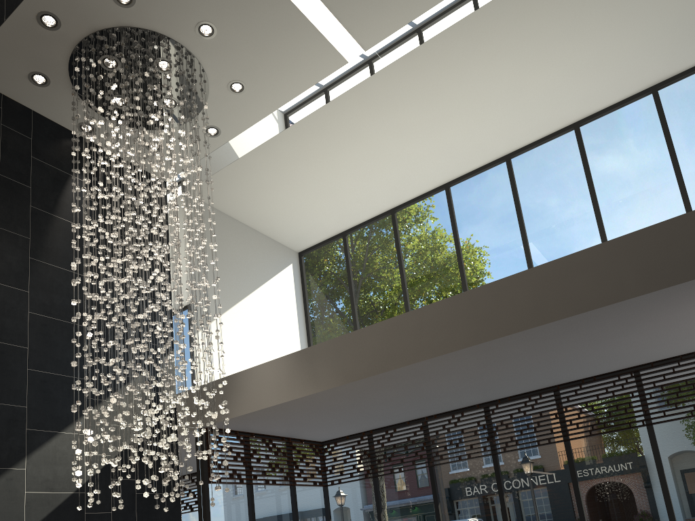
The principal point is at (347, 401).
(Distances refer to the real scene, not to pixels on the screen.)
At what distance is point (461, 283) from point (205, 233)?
3.43 m

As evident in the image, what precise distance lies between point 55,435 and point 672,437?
240 inches

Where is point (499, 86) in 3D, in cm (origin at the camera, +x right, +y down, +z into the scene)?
(166, -344, 640)

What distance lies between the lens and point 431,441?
7.57 meters

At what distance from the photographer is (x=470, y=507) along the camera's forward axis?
23.8 feet

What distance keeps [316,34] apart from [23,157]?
3094 mm

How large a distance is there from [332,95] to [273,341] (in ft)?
11.0

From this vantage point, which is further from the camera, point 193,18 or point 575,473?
point 575,473

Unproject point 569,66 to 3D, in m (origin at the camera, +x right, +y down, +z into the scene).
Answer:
(2.37, -3.57, 6.23)

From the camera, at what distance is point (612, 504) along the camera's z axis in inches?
249

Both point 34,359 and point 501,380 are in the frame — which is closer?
point 34,359

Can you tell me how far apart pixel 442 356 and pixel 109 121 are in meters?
4.38

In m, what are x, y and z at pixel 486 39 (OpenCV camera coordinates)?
(1.38, -3.57, 5.77)

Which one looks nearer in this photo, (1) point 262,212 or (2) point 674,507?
(2) point 674,507

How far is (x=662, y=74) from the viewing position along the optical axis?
21.4 ft

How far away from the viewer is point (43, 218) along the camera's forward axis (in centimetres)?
579

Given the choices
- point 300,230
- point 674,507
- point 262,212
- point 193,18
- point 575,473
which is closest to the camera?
point 193,18

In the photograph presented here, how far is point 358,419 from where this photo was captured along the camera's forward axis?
7366 millimetres

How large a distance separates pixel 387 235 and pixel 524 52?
3.03 meters

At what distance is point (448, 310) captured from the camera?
17.0 ft

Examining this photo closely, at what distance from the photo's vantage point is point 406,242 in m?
8.32

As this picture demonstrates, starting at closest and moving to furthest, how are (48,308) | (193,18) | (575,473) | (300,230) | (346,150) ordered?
(193,18)
(48,308)
(575,473)
(346,150)
(300,230)

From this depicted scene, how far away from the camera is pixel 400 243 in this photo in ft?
27.4
